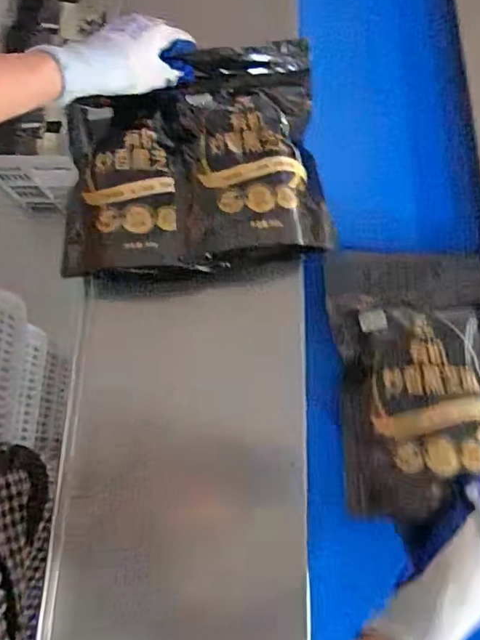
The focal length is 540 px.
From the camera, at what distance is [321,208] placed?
541mm

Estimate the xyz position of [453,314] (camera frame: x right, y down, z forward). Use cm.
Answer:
(22.5, -0.7, 55.6)

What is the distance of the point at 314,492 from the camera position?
50.0 centimetres

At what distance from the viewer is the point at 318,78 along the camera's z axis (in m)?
1.085

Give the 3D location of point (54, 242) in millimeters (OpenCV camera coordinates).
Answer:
(-508, -216, 1487)

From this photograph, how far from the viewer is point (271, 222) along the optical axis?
19.73 inches

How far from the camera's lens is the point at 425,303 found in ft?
1.825

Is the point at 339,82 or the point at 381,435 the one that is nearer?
the point at 381,435

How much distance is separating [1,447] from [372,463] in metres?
0.396

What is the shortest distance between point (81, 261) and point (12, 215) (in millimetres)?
1092

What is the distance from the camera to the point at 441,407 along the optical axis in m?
0.485

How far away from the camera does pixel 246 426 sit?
897mm

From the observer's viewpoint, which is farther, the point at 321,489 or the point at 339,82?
the point at 339,82

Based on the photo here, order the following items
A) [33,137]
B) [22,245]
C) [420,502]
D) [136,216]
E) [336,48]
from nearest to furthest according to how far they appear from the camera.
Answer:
[420,502], [136,216], [336,48], [33,137], [22,245]

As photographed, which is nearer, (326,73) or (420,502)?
(420,502)

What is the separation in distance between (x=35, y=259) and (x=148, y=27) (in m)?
1.102

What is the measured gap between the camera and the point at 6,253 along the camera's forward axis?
4.837 feet

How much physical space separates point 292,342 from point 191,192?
0.437 metres

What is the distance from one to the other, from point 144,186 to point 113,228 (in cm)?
5.2

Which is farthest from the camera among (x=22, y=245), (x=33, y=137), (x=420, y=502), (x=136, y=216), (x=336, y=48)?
(x=22, y=245)

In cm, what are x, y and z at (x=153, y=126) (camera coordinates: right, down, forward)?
(-8.9, -20.2, 54.2)

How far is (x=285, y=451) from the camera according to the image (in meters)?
0.870

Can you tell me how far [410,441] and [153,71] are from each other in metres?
0.423
